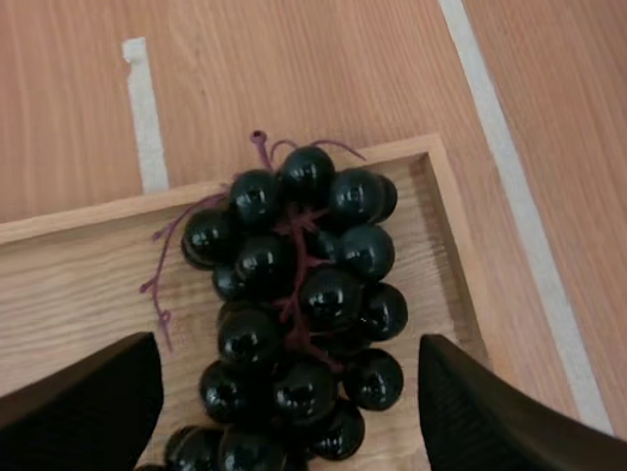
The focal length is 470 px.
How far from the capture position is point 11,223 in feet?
0.640

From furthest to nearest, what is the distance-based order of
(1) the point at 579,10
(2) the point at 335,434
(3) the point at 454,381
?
1. (1) the point at 579,10
2. (2) the point at 335,434
3. (3) the point at 454,381

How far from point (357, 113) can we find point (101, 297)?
14.1 centimetres

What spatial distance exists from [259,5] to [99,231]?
0.136 m

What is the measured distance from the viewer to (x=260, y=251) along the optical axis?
16.0 cm

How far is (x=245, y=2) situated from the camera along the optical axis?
0.775 ft

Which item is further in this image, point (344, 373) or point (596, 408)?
point (596, 408)

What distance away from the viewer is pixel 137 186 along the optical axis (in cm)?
21.9

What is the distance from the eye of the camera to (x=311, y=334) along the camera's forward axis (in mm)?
156

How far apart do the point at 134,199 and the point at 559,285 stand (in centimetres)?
18.6

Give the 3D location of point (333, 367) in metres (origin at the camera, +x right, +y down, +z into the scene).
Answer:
(0.007, 0.044, 0.155)

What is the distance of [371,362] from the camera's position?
155 mm

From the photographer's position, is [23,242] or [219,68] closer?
[23,242]

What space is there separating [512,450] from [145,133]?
0.209 meters

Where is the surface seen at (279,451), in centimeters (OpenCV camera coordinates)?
(-1.0, 6.5, 14.0)

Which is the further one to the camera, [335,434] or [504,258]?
[504,258]

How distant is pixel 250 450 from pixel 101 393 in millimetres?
60

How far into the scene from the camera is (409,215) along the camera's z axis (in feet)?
0.664

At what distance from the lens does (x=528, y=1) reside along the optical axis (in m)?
0.228

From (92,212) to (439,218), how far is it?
0.475 ft

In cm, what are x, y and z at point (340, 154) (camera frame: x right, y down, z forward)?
(1.2, -3.5, 19.7)

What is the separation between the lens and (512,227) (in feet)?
0.674

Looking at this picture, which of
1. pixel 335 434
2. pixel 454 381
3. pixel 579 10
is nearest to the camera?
pixel 454 381
